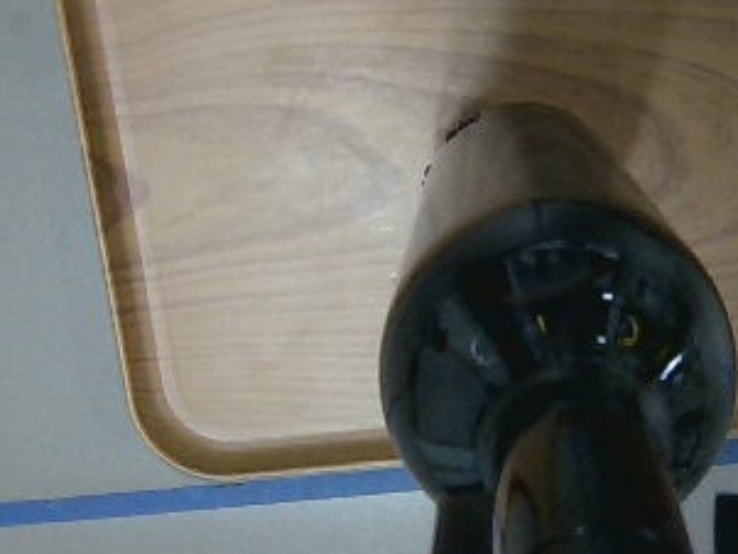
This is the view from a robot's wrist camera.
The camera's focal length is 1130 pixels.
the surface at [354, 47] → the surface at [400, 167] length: 1.8 in
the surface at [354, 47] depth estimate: 15.1 in
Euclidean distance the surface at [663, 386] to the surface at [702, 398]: 0.5 in
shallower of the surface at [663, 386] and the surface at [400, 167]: the surface at [663, 386]
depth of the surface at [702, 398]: 8.3 in
